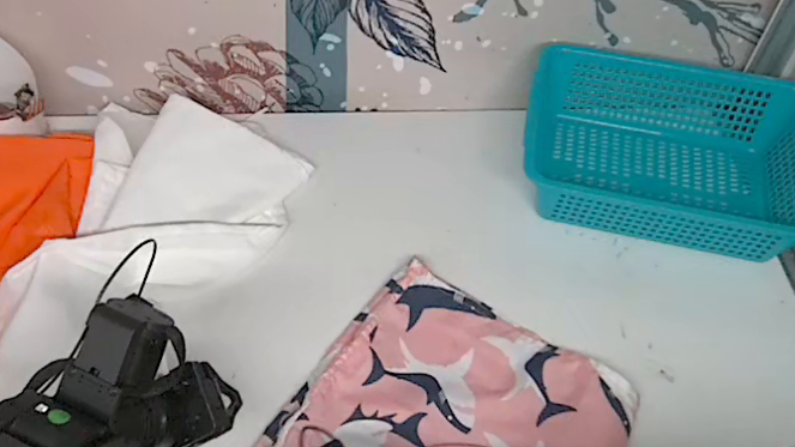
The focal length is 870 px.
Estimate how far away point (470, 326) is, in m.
1.009
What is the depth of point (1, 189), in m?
1.087
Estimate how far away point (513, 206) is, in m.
1.137
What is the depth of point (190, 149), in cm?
115.3
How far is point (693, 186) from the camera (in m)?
1.157
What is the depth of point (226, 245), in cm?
106.7
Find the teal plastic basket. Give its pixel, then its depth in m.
(718, 158), 1.179 m
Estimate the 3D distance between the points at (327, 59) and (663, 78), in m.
0.449
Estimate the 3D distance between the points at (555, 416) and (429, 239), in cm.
26.8
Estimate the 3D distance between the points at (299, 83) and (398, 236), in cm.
28.8
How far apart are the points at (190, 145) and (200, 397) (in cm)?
46.2
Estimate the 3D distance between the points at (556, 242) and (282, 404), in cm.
41.0
